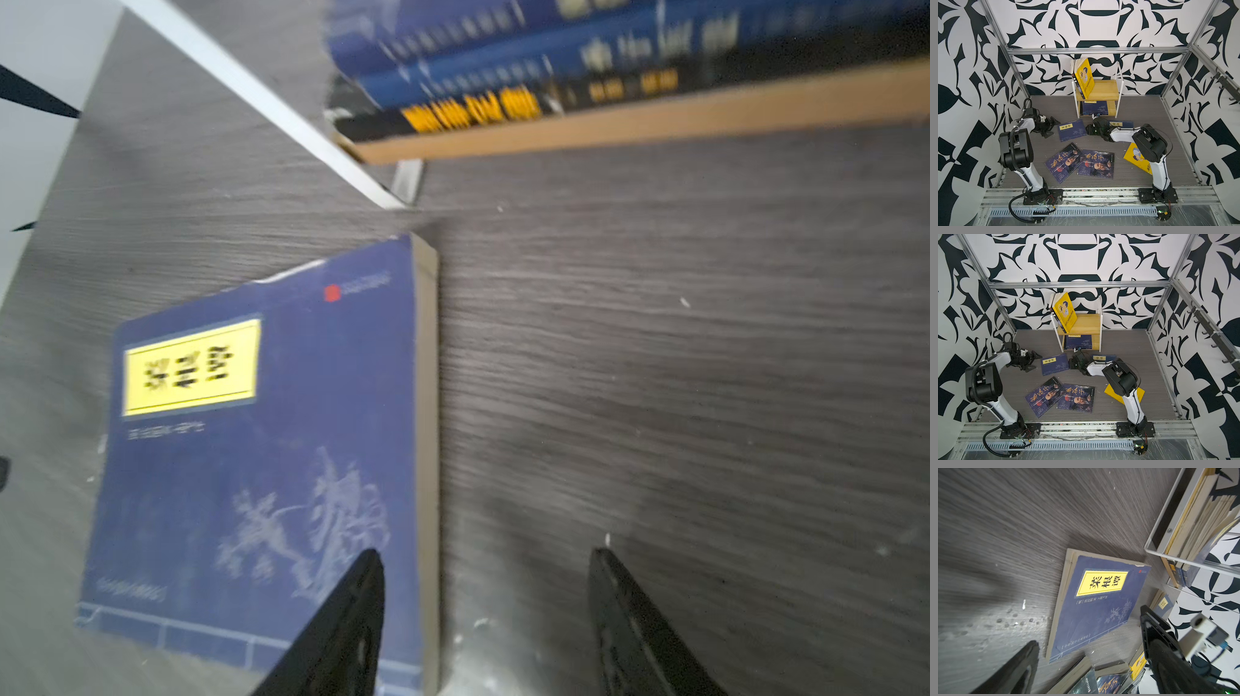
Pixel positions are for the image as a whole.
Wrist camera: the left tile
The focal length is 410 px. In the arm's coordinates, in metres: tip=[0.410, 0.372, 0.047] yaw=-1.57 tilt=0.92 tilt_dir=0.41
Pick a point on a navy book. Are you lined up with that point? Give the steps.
Navy book: pixel (263, 472)
Going straight down, the gripper lands at: (521, 555)
Error right in the picture: about -0.095 m
Error up in the picture: about 0.024 m
Picture right, in the arm's axes = (cos(yaw), sin(yaw)) = (cos(-1.57), sin(-1.57)) = (0.001, -1.000)
Picture up, in the arm's axes = (-sin(yaw), cos(yaw)) = (1.000, 0.001)
Move = error right * picture right + error up * picture up = -0.095 * (0.001, -1.000) + 0.024 * (1.000, 0.001) = (0.024, 0.095) m
Goal = tip + move = (0.410, 0.372) + (0.024, 0.095) = (0.434, 0.467) m
Length of the move = sqrt(0.024^2 + 0.095^2) = 0.098 m
Lined up (within 0.02 m)? 0.098 >= 0.02, so no
